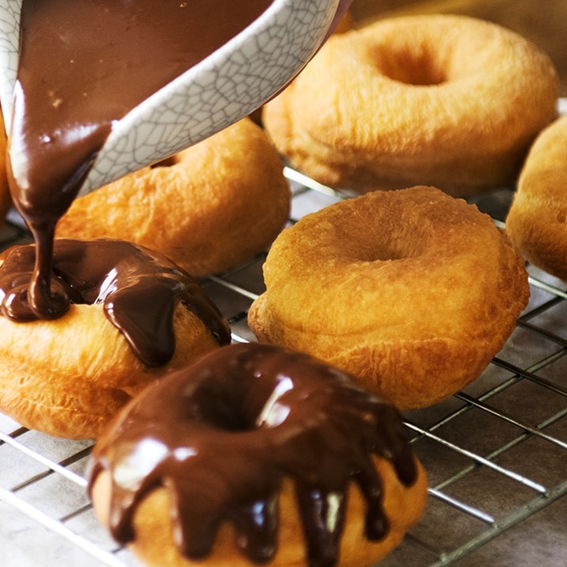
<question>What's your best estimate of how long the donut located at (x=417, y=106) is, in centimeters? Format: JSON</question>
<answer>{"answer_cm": 8.8}</answer>
